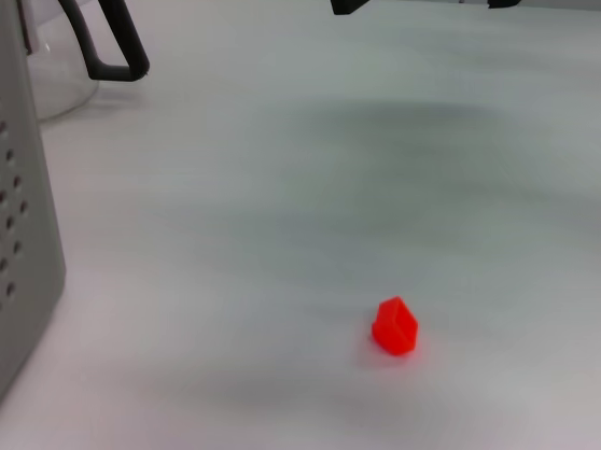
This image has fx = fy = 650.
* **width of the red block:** 17 mm
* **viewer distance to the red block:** 250 mm
